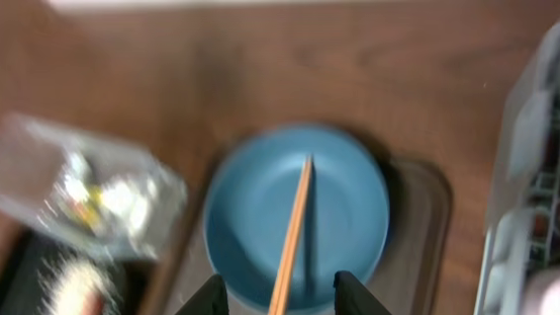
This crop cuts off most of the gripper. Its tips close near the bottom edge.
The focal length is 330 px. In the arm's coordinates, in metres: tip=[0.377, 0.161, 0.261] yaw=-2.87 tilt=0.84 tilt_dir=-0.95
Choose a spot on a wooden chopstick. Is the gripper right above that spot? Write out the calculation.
Wooden chopstick: pixel (282, 283)
Spot straight below the gripper: (368, 301)
Gap right in the picture ~ -0.075 m
Gap up in the picture ~ 0.017 m
Picture right, in the arm's axes = (cos(yaw), sin(yaw)) = (cos(-2.87), sin(-2.87)) = (-0.963, -0.268)
Picture up, in the arm's axes = (-sin(yaw), cos(yaw)) = (0.268, -0.963)
Move = gap right * picture right + gap up * picture up = -0.075 * (-0.963, -0.268) + 0.017 * (0.268, -0.963) = (0.077, 0.004) m
Target = tip + move = (0.377, 0.161) + (0.077, 0.004) = (0.454, 0.165) m
Distance to move = sqrt(0.077**2 + 0.004**2) = 0.077 m
Lined up (within 0.02 m)? 0.077 >= 0.02, so no
